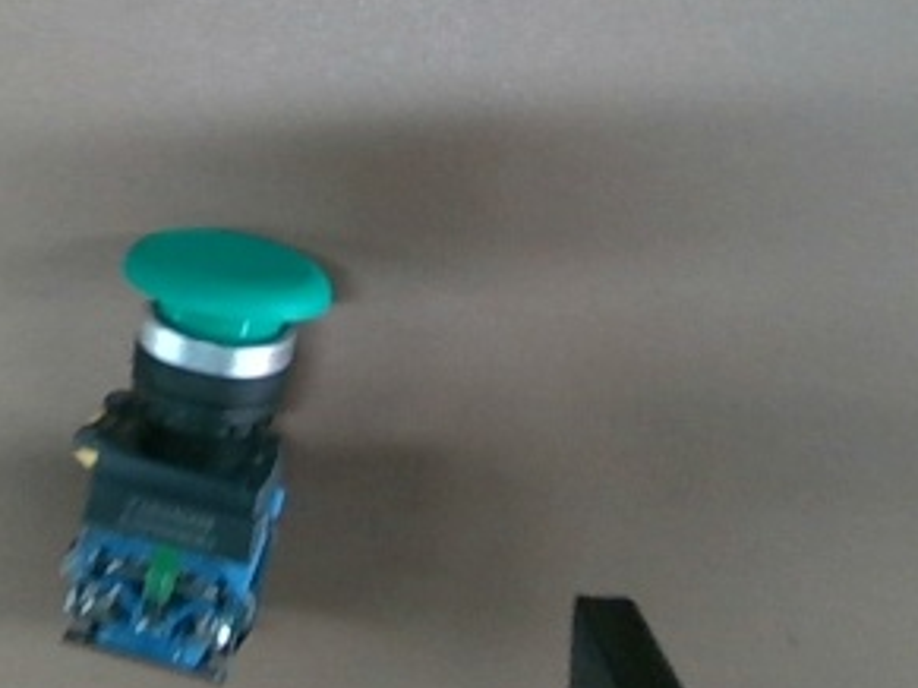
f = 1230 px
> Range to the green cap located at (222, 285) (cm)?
21.4 cm.
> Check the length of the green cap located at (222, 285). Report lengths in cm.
3.5 cm.
